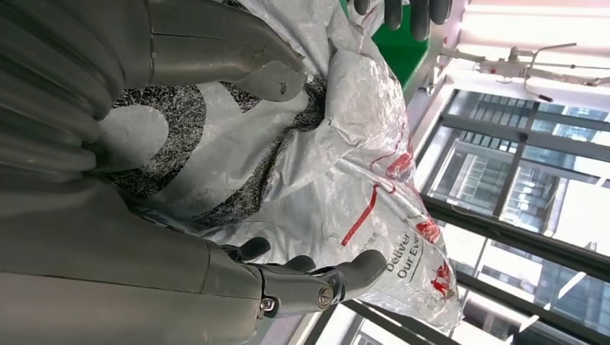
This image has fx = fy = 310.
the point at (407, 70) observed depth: 61 centimeters.
